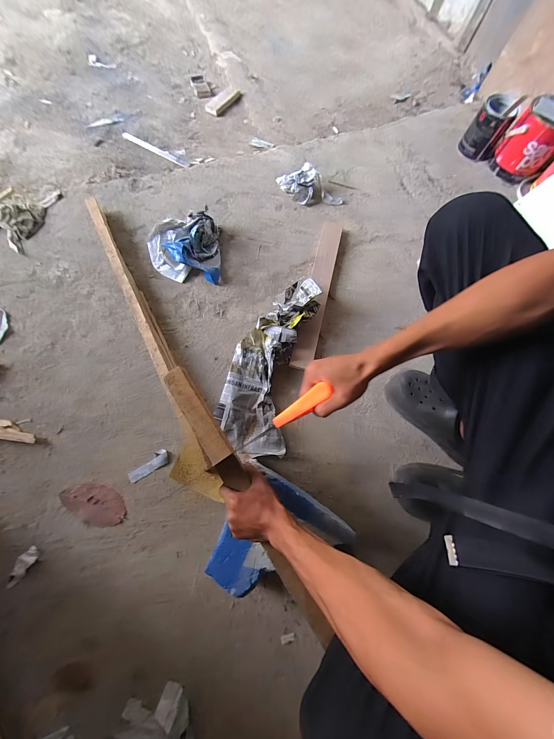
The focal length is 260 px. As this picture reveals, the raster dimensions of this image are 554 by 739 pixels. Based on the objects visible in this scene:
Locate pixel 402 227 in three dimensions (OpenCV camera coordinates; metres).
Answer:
(0.395, -0.448, 0.818)

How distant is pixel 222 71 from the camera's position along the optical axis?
3.442ft

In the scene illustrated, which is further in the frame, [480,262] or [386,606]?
[480,262]

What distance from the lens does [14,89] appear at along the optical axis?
916 mm

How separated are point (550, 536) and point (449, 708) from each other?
8.04 inches

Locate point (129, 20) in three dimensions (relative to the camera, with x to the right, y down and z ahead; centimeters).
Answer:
(-58.6, -138.7, 103.4)

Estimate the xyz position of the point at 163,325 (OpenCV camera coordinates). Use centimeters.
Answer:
(-29.6, -11.5, 67.6)

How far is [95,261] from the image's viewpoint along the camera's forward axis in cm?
72.1

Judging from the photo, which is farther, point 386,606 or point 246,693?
point 246,693

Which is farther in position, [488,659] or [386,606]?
[386,606]

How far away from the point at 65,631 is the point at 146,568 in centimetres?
17.1

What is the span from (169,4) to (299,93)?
67.0cm

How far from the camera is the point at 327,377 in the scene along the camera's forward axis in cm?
34.5

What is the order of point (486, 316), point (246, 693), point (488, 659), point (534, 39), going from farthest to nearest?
point (534, 39) → point (246, 693) → point (486, 316) → point (488, 659)

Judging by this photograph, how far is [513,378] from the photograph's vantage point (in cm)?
36.7

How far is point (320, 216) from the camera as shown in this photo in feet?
2.68

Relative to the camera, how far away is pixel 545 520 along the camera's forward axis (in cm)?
28.4

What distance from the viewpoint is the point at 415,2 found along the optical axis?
139.3 cm

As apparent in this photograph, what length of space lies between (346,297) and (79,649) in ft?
3.11

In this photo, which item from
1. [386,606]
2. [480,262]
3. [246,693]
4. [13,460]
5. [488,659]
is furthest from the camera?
[13,460]

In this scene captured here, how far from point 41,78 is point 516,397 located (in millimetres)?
1709

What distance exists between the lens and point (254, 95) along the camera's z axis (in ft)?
3.21

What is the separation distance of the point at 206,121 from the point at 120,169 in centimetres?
37.2
